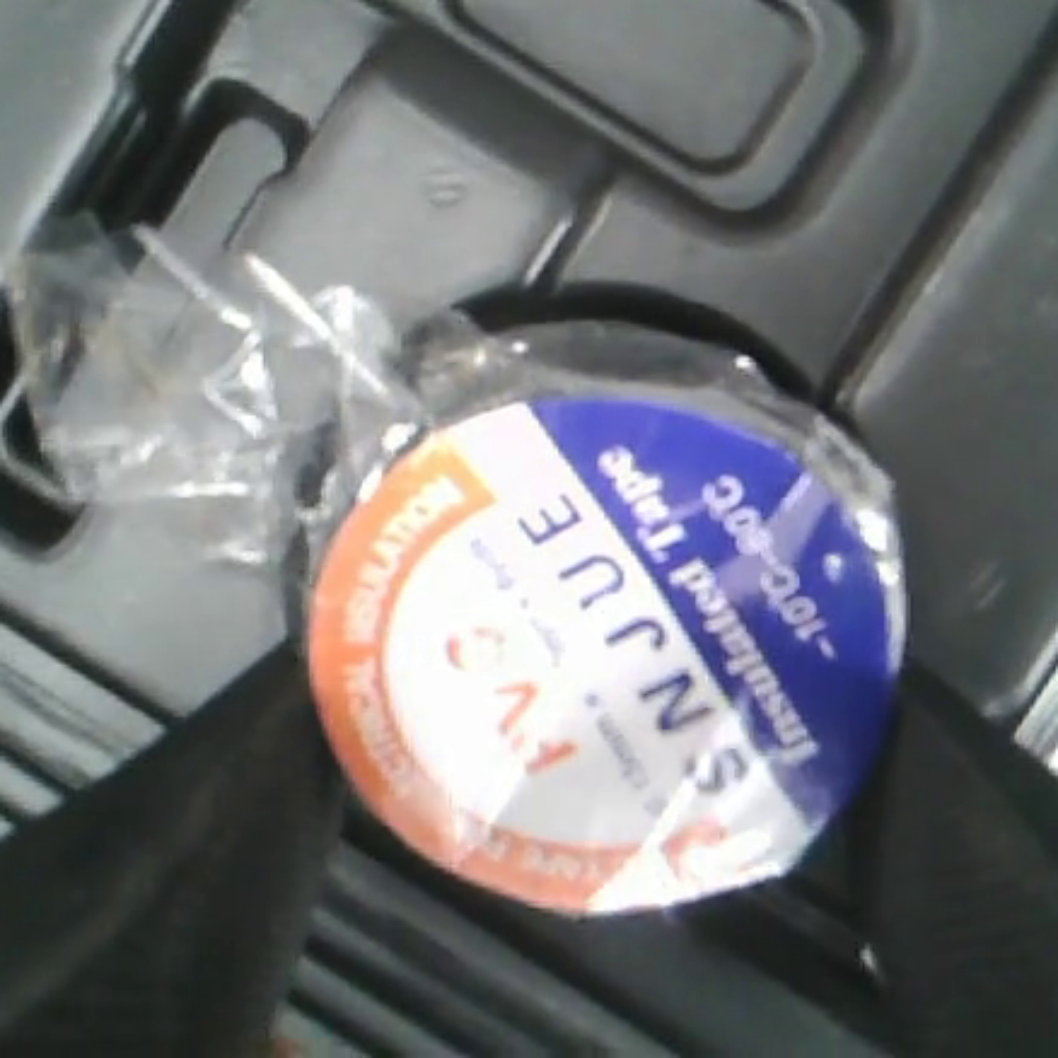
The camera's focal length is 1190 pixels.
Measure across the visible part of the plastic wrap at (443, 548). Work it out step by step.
Real size ~ 4.7 cm
Opposite edges: (392, 828), (483, 334)
Apparent size = sqrt((483 - 392)**2 + (828 - 334)**2) = 502 px
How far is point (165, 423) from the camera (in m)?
0.12
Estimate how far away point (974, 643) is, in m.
0.13
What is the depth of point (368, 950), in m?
0.13
